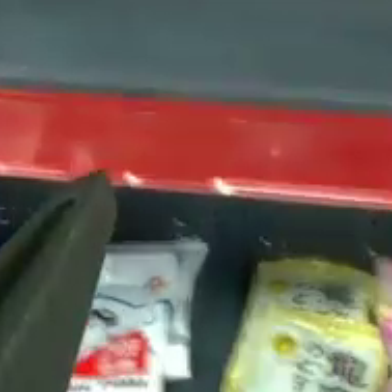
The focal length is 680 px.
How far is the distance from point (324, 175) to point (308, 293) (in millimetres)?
442

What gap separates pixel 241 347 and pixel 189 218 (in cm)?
17.7

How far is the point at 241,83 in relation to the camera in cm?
31.3

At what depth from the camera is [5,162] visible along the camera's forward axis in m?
0.336

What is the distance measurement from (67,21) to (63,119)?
0.273 ft

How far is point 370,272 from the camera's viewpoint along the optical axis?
75.9 centimetres

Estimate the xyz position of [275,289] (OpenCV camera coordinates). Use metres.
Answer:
(0.085, 0.101, 0.733)

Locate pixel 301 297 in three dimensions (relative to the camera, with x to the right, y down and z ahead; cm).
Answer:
(11.2, 10.8, 71.7)

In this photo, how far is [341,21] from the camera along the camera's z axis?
35.9 cm

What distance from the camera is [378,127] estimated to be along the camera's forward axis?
0.939 feet

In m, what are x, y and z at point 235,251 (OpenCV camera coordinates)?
(0.047, 0.066, 0.810)

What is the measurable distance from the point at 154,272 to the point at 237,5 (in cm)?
41.8

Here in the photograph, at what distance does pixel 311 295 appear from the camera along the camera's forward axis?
719 mm

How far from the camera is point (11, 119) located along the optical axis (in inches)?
12.92

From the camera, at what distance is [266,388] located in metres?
0.649

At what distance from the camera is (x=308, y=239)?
0.776m

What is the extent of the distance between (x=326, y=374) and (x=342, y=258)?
6.37 inches
